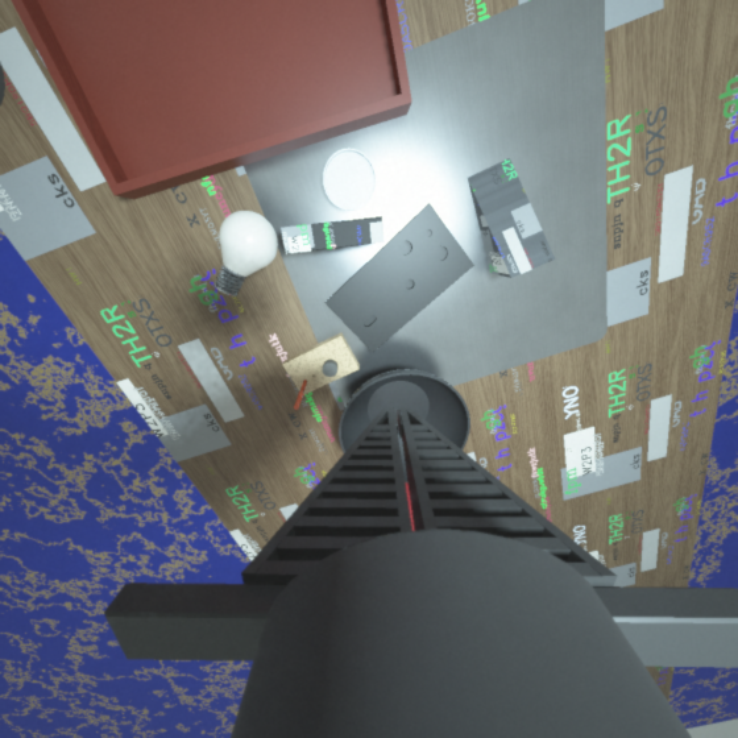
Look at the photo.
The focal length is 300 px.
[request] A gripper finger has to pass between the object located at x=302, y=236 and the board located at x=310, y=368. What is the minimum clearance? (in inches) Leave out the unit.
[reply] 3.9
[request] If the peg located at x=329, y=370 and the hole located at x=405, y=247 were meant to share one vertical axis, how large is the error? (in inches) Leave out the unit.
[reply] 6.5
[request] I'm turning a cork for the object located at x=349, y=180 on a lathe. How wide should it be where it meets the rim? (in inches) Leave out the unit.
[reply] 2.1
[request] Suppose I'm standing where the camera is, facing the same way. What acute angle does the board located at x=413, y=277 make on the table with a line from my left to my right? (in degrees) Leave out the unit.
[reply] 42
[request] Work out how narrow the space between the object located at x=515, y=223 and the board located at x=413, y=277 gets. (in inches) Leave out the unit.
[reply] 0.7
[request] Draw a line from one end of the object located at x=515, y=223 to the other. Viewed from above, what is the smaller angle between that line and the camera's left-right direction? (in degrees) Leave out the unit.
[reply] 67
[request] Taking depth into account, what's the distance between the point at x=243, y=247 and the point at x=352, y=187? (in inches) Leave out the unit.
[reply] 5.1
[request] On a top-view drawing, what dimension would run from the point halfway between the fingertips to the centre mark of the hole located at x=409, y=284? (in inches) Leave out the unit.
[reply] 2.1
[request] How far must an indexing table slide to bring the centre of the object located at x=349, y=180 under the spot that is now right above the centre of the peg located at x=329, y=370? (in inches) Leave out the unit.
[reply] 8.0
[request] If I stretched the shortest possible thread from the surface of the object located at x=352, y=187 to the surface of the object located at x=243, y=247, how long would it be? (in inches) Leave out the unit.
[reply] 2.6
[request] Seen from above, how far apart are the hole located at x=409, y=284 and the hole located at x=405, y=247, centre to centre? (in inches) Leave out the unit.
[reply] 1.6
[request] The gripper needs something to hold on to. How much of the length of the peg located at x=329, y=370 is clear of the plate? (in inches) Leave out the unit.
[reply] 0.5
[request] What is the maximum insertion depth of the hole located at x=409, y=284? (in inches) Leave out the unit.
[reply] 0.3
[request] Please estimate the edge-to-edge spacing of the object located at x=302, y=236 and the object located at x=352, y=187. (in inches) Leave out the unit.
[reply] 0.4
